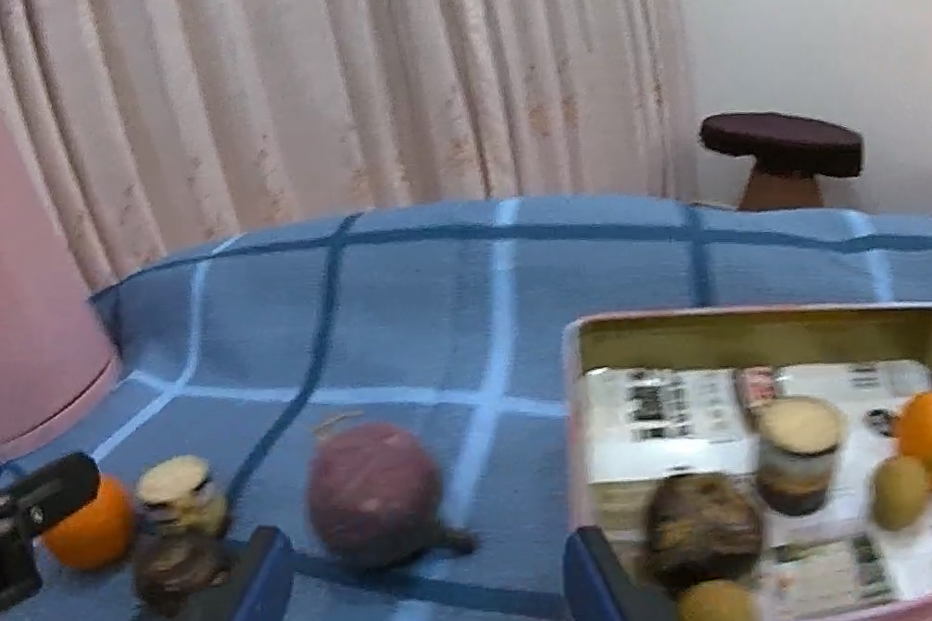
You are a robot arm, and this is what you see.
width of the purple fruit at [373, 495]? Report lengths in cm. about 4.5 centimeters
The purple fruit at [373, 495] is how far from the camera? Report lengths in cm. about 17.5 centimeters
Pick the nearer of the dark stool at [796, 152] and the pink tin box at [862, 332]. the pink tin box
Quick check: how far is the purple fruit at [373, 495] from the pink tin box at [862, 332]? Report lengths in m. about 0.227 meters
